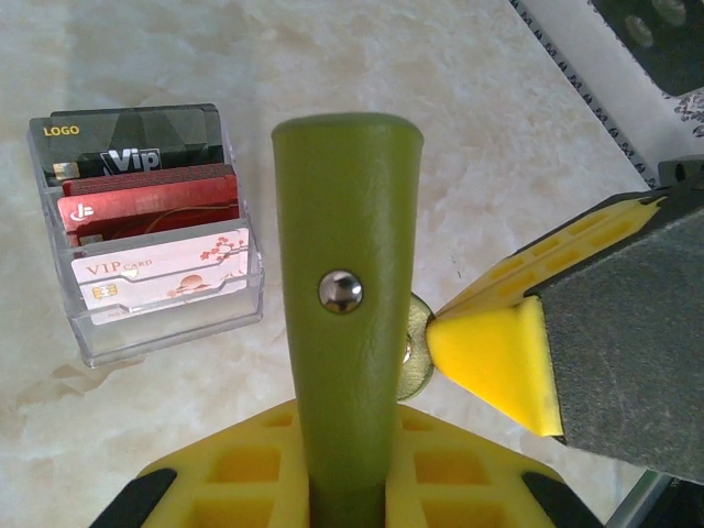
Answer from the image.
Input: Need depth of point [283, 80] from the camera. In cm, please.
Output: It's roughly 37.5 cm from the lens.
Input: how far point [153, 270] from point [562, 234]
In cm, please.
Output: The distance is about 20.4 cm.
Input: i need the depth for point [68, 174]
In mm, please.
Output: It's about 227 mm away.
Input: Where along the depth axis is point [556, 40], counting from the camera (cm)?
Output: Approximately 60.6 cm.
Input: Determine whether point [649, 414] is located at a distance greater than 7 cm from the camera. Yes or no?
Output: yes
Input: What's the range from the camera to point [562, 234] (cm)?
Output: Roughly 12.1 cm from the viewpoint.
